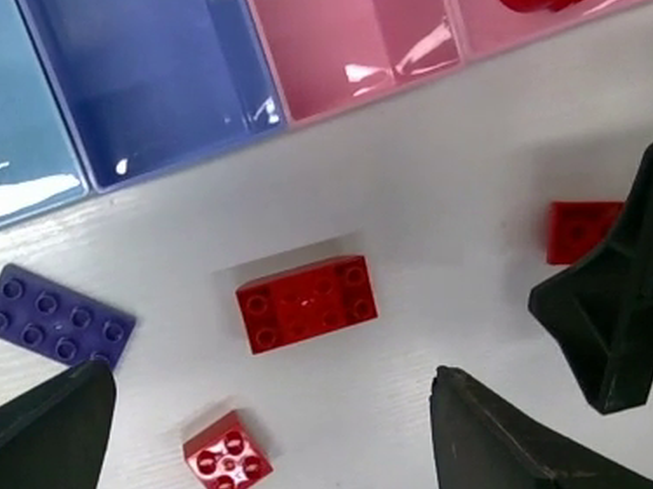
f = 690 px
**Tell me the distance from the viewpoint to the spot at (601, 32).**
Around 14.3 in.

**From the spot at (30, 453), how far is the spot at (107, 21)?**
Around 9.5 in.

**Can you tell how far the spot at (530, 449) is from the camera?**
Around 3.7 in.

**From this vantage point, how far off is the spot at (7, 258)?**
Around 11.9 in.

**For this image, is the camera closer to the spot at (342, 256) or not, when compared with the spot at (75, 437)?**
No.

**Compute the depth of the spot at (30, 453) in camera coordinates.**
Around 4.1 in.

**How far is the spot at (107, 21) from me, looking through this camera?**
Around 11.9 in.

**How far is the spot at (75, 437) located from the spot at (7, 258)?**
Around 8.1 in.

